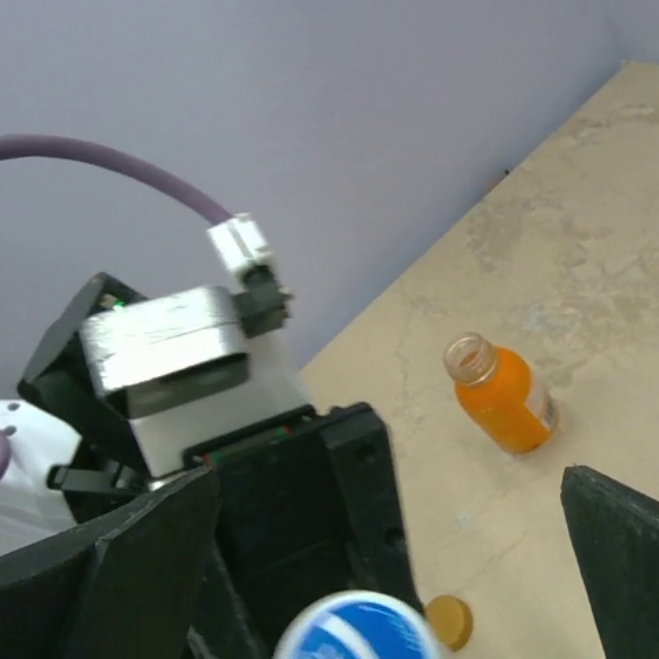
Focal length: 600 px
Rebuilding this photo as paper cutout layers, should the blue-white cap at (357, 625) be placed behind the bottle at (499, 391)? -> No
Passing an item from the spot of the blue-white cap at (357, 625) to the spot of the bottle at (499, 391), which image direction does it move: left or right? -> Right
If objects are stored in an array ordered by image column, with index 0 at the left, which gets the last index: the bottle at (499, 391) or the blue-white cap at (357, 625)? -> The bottle
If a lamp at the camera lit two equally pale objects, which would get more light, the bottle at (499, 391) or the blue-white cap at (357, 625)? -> The blue-white cap
